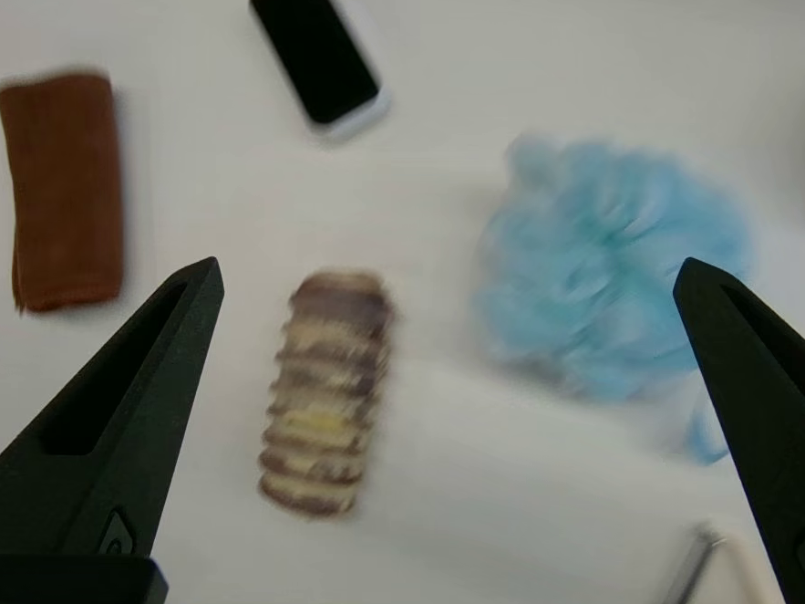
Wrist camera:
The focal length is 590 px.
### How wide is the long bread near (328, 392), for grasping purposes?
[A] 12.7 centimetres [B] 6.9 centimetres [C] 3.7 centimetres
B

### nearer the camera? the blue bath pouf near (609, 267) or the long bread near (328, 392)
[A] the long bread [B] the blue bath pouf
B

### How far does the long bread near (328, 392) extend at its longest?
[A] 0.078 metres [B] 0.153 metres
B

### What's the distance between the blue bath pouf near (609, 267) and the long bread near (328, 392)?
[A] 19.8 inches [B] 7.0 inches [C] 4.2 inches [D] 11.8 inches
B

